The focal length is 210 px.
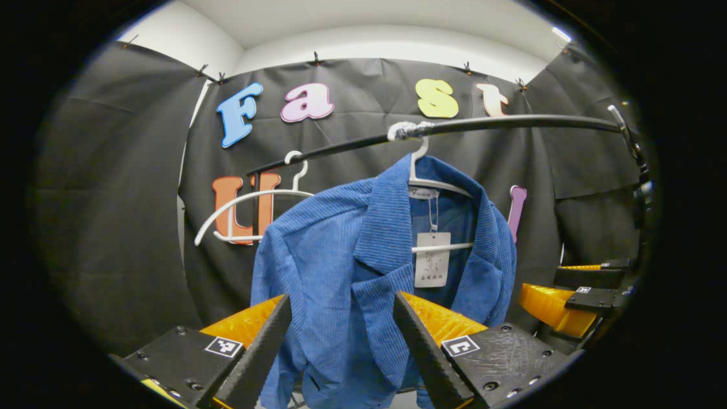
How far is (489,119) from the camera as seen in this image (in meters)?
0.189

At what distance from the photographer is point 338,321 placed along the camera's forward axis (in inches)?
7.54

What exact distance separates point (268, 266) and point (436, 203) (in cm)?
22.9

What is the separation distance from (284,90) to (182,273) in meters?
0.947

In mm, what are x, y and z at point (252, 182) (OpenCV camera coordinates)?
(-389, -92, 648)

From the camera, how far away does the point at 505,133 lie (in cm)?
65.6

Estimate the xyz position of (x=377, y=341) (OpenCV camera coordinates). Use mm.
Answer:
(21, 182, 192)

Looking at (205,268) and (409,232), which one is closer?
(409,232)

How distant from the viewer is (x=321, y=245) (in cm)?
21.8

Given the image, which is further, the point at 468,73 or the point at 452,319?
the point at 468,73

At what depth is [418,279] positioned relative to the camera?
25.7 cm

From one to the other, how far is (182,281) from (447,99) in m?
1.362

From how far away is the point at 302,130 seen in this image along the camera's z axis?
2.216 feet

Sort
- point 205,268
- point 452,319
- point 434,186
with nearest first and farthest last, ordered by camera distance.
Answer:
point 452,319 → point 434,186 → point 205,268

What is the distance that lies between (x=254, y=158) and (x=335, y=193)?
23.37 inches

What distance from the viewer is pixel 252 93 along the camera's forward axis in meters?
0.671

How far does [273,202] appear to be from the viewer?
2.113ft

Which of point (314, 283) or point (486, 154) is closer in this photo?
point (314, 283)

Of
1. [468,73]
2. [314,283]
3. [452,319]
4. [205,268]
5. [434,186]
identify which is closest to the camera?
[452,319]

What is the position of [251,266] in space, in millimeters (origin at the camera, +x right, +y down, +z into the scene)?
(-391, 248, 622)

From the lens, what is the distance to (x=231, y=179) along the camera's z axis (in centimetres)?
64.5

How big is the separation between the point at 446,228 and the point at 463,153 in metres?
0.579

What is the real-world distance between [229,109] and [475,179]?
104.7cm
